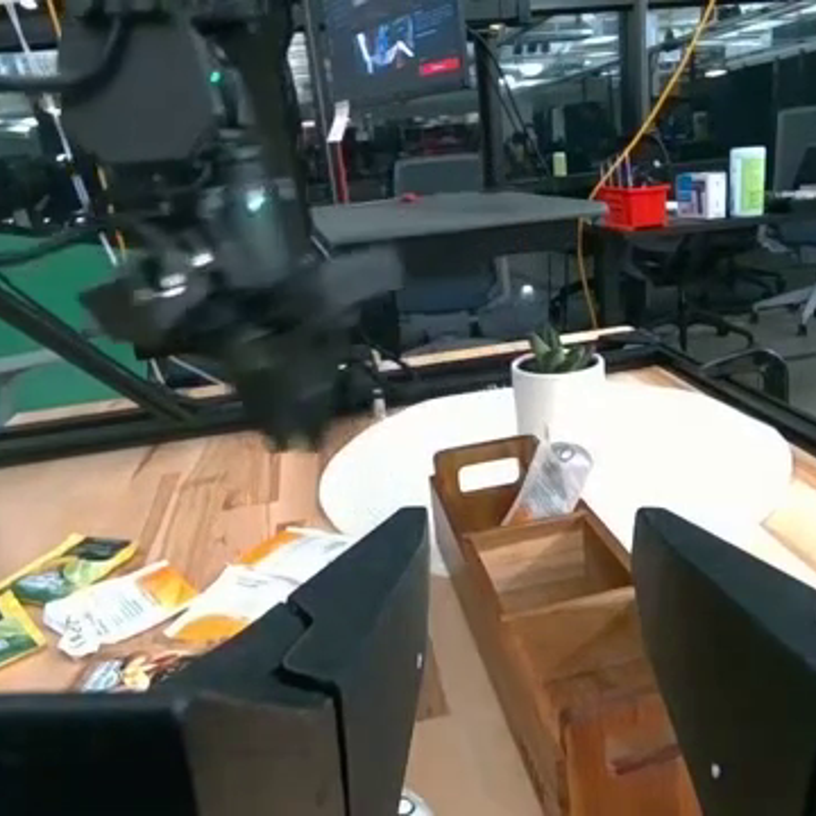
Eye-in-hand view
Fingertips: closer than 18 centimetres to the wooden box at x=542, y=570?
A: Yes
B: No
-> B: No
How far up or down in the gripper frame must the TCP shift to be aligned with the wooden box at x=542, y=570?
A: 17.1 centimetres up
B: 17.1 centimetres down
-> B: 17.1 centimetres down
